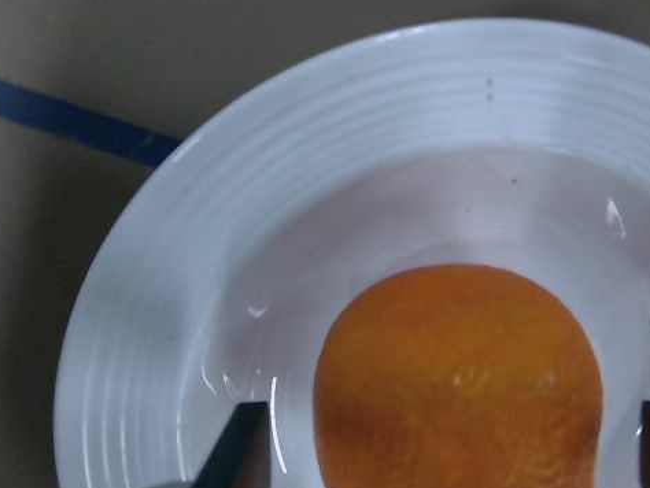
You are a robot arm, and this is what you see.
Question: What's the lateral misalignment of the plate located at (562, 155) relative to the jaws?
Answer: For the plate located at (562, 155): 3.0 centimetres to the right.

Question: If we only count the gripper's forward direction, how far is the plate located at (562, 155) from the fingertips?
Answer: 1.4 centimetres from the fingertips.

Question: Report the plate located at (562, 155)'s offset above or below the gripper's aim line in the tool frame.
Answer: In the gripper's own frame, the vertical correction needed to align with the plate located at (562, 155) is 6.6 centimetres up.

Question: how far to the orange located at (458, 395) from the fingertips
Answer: It's 2.9 centimetres.

